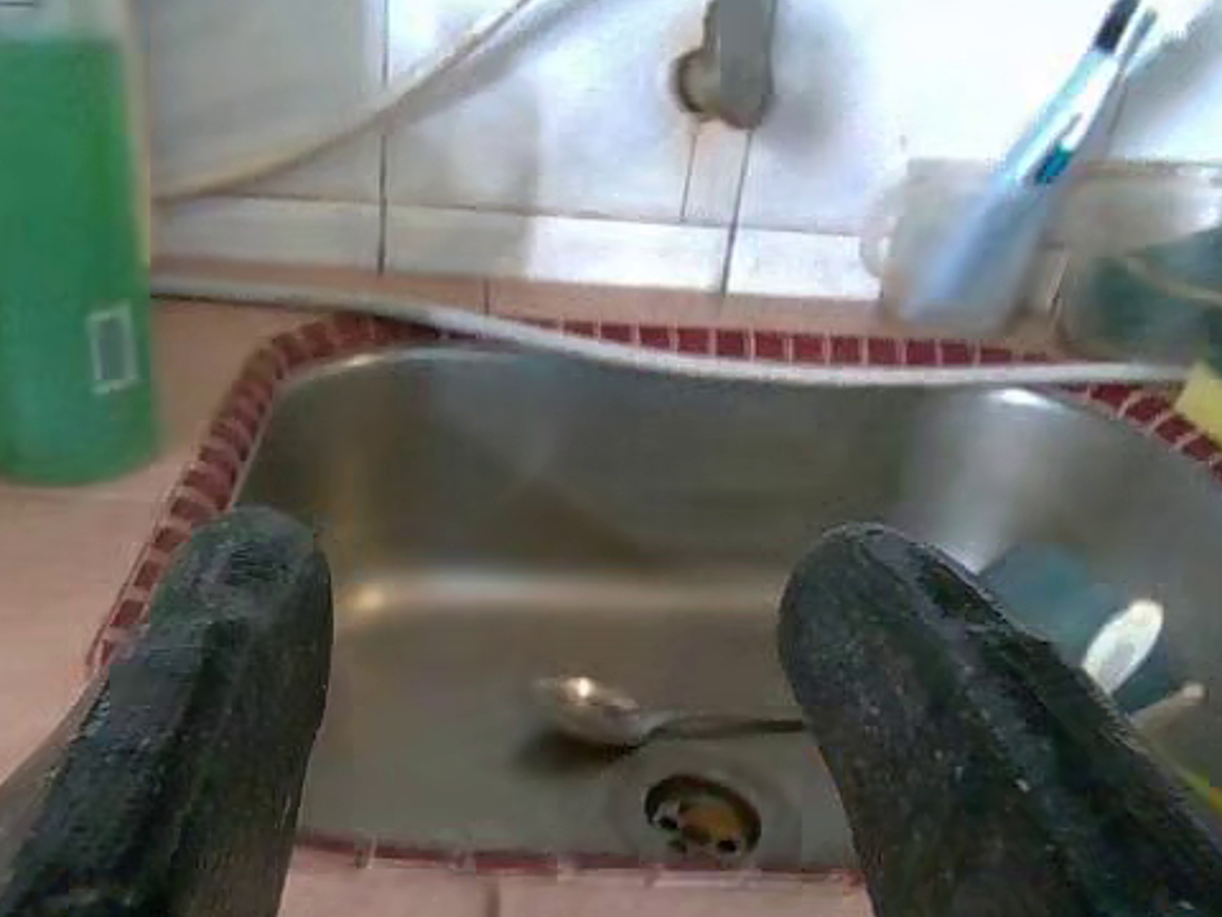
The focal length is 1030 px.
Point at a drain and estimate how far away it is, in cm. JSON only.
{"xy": [698, 818], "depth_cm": 45.9}
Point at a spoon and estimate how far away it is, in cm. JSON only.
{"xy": [619, 711], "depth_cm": 49.1}
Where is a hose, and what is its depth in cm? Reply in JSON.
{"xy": [423, 77], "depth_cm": 51.0}
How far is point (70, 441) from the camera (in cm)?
32.5
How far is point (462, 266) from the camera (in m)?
0.57
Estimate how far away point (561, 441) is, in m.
0.52
